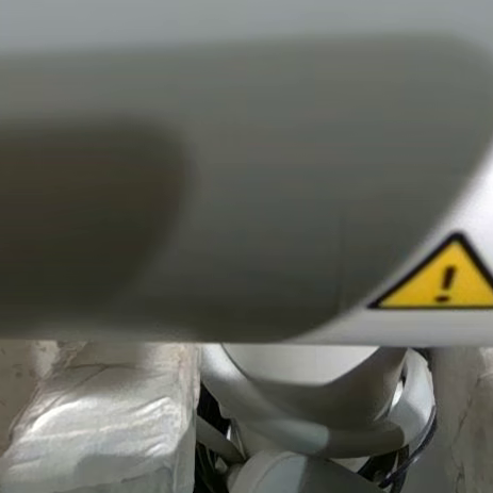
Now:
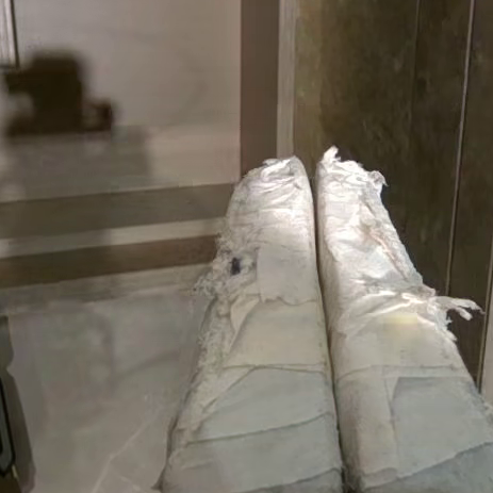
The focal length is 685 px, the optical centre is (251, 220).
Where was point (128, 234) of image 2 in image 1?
out of view
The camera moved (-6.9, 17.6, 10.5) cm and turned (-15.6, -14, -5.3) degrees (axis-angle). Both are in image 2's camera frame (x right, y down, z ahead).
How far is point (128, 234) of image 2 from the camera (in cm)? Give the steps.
In image 1: out of view, so can't triangulate
Estimated depth ≈ 62.7 cm
